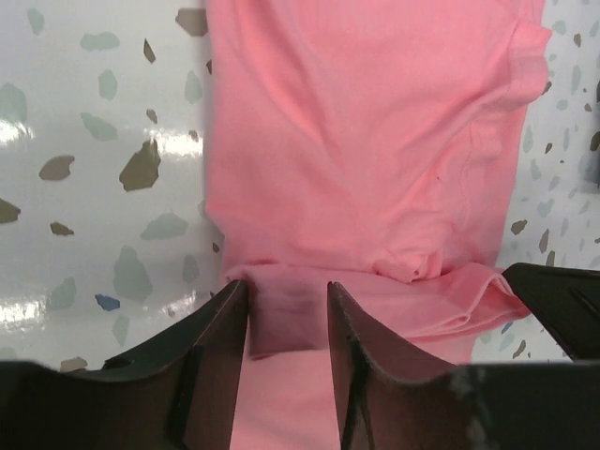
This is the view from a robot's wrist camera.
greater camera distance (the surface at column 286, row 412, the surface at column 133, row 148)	The surface at column 286, row 412
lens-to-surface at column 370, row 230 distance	0.207 meters
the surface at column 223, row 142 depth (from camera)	0.168 meters
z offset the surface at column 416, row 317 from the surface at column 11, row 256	0.052 meters
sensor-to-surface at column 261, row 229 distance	0.183 meters
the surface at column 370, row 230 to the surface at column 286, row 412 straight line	0.110 meters
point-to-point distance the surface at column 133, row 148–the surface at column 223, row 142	0.039 meters
